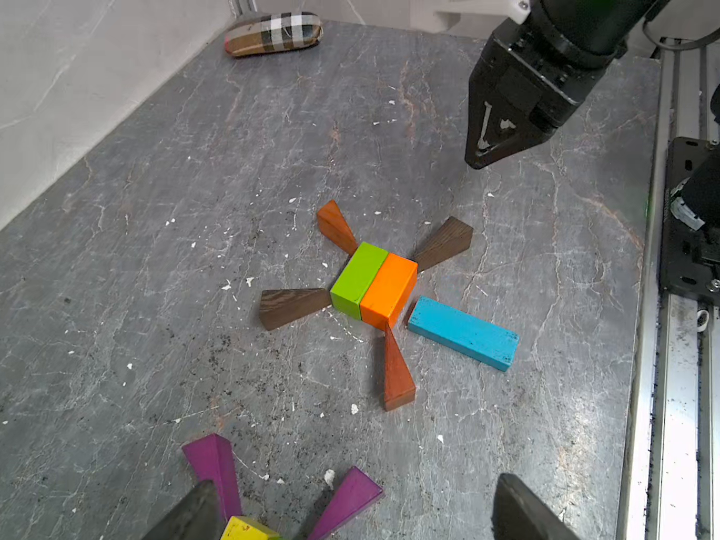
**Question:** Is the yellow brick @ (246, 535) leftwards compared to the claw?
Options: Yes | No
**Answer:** Yes

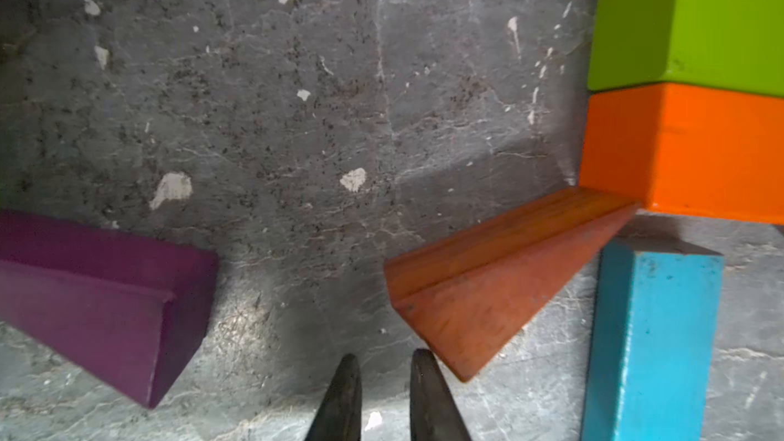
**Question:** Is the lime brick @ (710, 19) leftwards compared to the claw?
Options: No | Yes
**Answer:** No

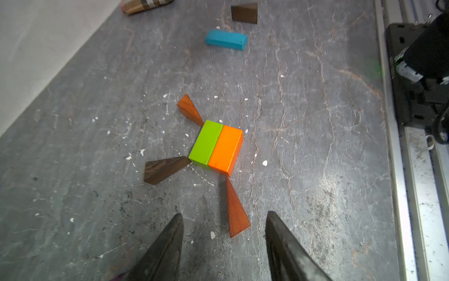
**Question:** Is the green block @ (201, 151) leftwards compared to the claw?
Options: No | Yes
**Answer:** Yes

